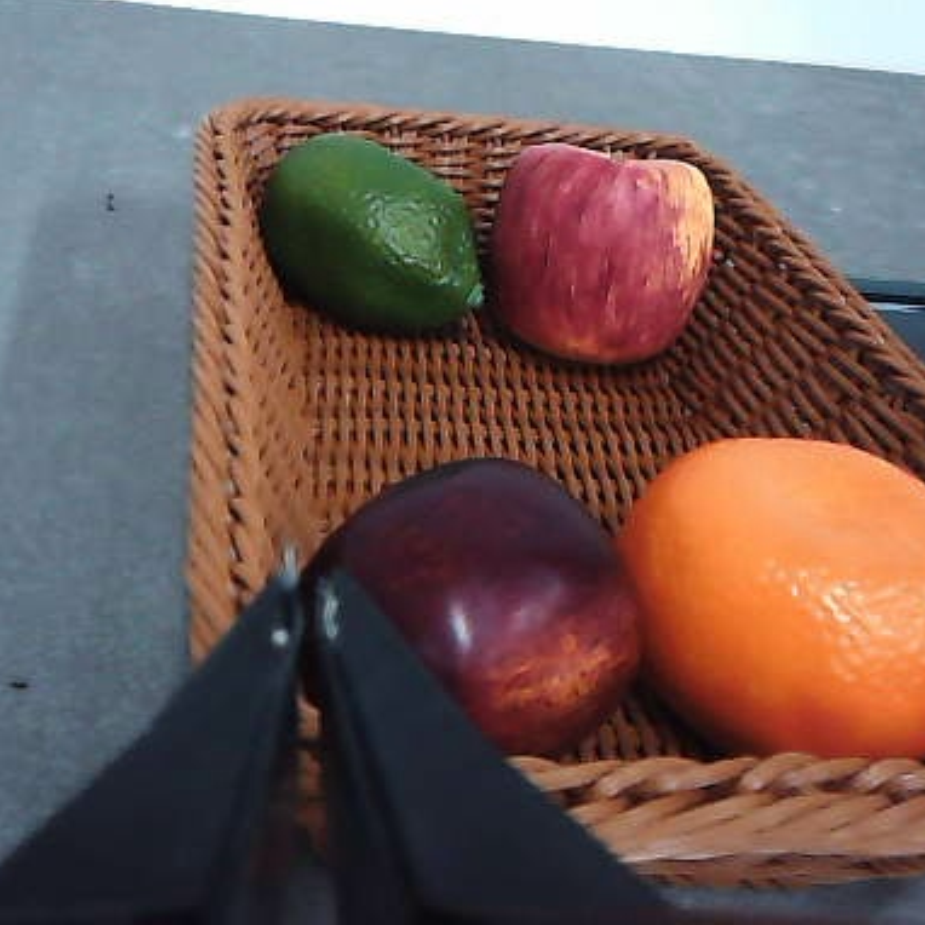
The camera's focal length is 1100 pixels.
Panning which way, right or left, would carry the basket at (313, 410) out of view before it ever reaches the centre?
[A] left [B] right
B
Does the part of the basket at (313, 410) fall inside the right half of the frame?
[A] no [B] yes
A
